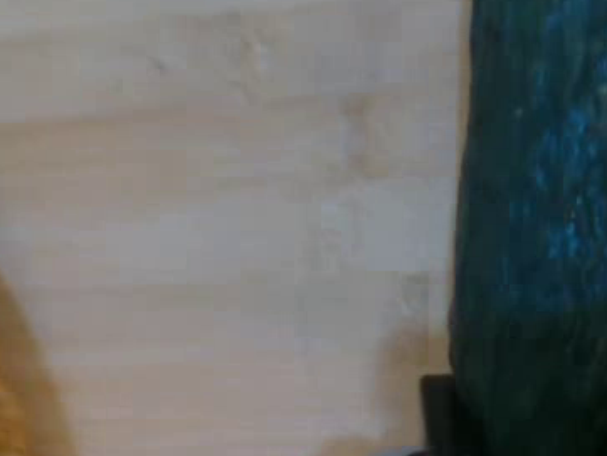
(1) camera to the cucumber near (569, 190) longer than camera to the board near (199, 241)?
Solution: no
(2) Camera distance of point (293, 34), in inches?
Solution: 10.8 inches or so.
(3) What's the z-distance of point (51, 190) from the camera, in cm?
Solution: Roughly 29.7 centimetres from the viewpoint.
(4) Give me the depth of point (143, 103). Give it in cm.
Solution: It's roughly 28.8 centimetres from the lens.
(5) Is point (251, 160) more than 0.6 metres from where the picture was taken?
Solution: no
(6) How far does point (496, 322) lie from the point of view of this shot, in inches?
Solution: Point (496, 322) sits about 6.2 inches away.
